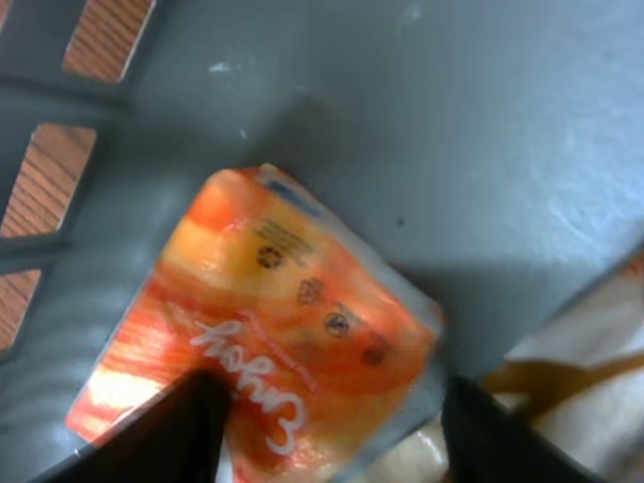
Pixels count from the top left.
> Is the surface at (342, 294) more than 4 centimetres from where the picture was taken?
yes
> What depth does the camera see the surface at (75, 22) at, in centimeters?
7.0 centimetres
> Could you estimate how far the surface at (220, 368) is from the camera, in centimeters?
9.4 centimetres
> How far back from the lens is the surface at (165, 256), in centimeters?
9.3 centimetres
